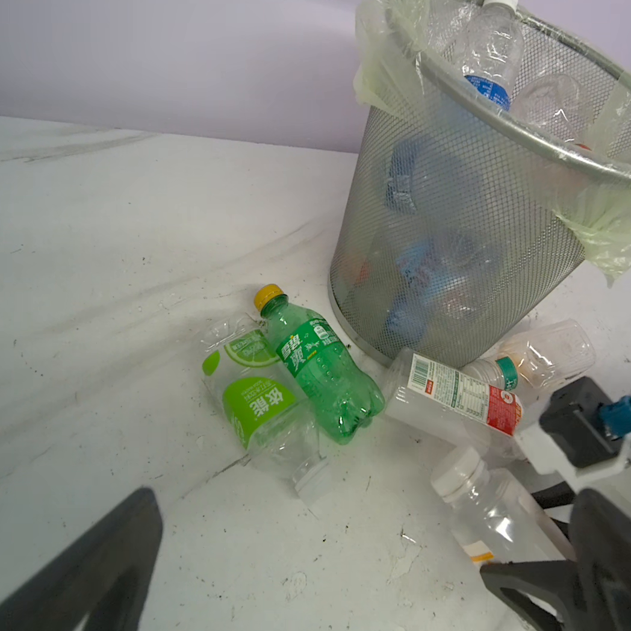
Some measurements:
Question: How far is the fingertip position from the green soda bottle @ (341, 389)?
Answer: 266 millimeters

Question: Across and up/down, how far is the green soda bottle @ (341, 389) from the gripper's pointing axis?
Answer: 20 millimeters left, 151 millimeters down

